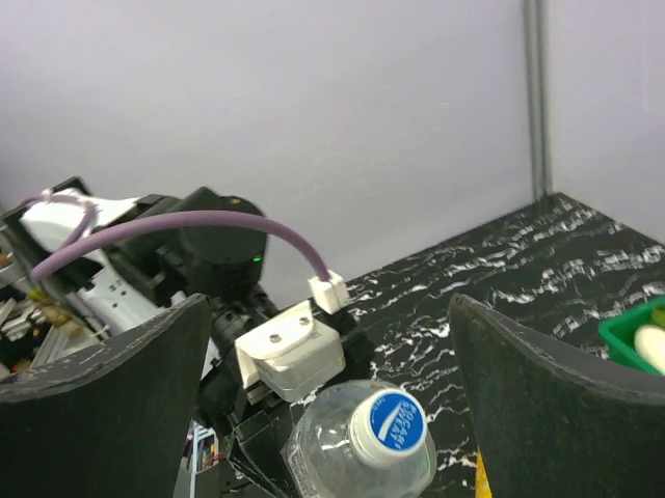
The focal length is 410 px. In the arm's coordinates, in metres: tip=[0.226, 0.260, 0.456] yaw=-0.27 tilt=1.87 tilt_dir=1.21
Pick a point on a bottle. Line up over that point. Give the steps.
Bottle: pixel (361, 443)
Going straight down, the gripper lands at: (376, 412)
Gap right in the picture ≈ -0.011 m
Gap up in the picture ≈ -0.005 m
Picture right, in the arm's axes = (cos(yaw), sin(yaw)) = (cos(-0.27), sin(-0.27)) = (0.964, -0.267)
Picture up, in the arm's axes = (-sin(yaw), cos(yaw)) = (0.267, 0.964)
Move = gap right · picture right + gap up · picture up = -0.011 · (0.964, -0.267) + (-0.005) · (0.267, 0.964) = (-0.012, -0.002) m
New position = tip + move = (0.226, 0.260) + (-0.012, -0.002) = (0.214, 0.258) m
Distance to move = √((-0.012)² + (-0.002)²) = 0.012 m
Lined up already (within 0.02 m)? 0.012 < 0.02, so yes
